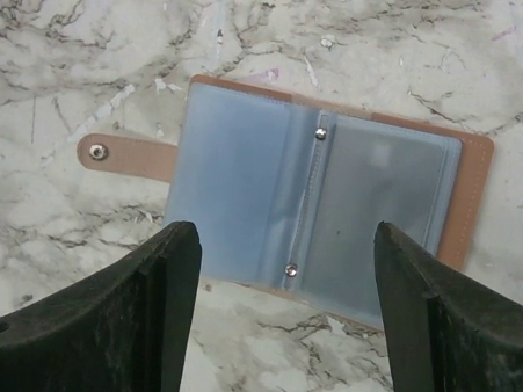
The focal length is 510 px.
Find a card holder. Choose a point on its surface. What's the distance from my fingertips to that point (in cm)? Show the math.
Where the fingertips would meet: pixel (284, 234), depth ≈ 14.9 cm
Card holder: pixel (293, 173), depth ≈ 25.2 cm
Forward = object depth - fingertip depth = 25.2 - 14.9 = 10.3 cm
Right of the fingertips ≈ 0.1 cm
Down from the fingertips ≈ -1.7 cm
Total distance = √(forward² + right² + down²) = √(10.3² + 0.1² + (-1.7)²) = 10.4 cm
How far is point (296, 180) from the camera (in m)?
0.252
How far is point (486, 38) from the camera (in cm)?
22.9
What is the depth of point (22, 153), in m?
0.323
